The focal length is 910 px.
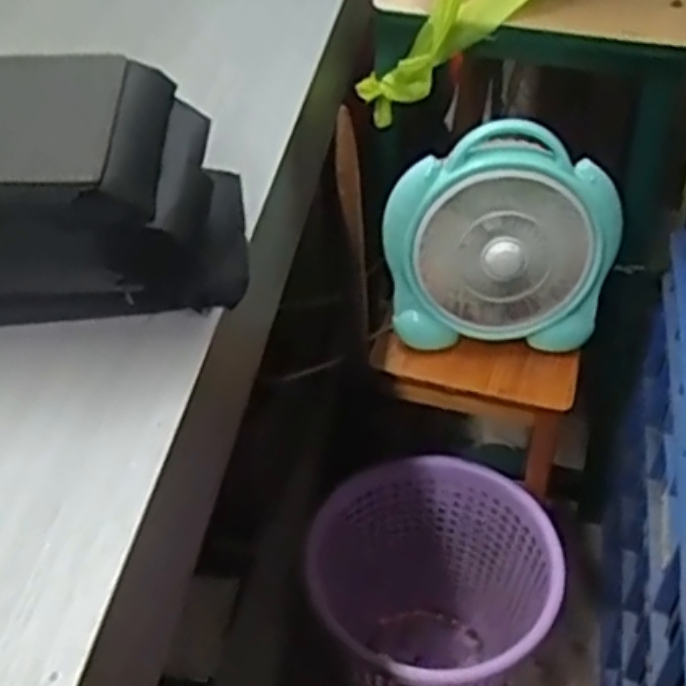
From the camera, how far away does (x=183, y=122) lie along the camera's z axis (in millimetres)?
605

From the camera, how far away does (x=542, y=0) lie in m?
0.90

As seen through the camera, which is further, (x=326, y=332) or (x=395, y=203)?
(x=326, y=332)

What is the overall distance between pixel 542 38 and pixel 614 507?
628 millimetres

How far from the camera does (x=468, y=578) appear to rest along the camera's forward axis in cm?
110.1

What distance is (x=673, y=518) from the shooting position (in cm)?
89.0

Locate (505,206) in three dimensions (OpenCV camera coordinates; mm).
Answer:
(162, -136, 892)

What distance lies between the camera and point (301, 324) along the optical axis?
1045 mm

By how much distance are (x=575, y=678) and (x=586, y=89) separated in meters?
0.87

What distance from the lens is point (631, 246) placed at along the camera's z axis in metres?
1.74

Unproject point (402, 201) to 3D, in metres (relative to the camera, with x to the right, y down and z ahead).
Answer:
(0.059, -0.142, 0.906)

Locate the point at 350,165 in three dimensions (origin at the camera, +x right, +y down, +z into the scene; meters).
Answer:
(0.007, -0.164, 0.835)

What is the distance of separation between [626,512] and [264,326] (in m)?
0.60

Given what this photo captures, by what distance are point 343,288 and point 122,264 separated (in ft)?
1.75

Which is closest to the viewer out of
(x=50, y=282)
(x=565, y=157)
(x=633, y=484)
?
(x=50, y=282)

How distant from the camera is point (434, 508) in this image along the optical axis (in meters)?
1.10

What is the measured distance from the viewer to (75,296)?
55.9 cm

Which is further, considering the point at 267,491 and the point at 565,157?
the point at 267,491

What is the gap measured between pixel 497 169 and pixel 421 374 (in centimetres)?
23.3

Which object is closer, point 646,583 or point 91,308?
point 91,308

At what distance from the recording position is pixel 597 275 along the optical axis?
94.3 cm

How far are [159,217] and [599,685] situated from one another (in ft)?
2.97

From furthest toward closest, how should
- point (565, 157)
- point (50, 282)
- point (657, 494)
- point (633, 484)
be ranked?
point (633, 484) > point (657, 494) > point (565, 157) > point (50, 282)
